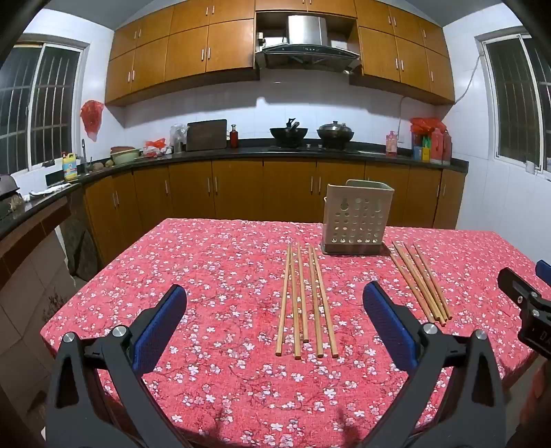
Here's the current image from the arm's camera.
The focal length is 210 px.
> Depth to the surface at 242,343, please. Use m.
Looks like 0.223 m.
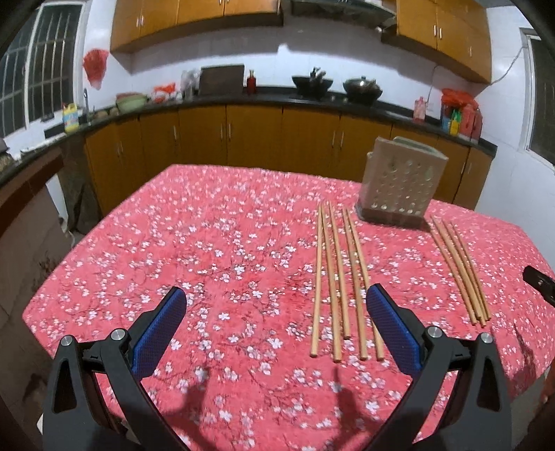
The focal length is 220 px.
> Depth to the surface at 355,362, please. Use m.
Looks like 0.159 m.
